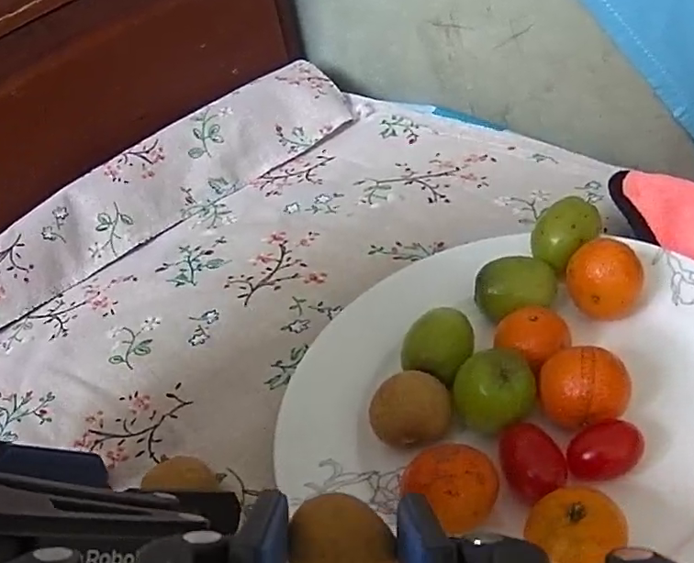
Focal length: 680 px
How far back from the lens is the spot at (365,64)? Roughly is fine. Approximately 0.50 m
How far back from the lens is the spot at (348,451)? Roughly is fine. Approximately 0.24 m
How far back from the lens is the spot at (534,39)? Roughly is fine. Approximately 0.39 m
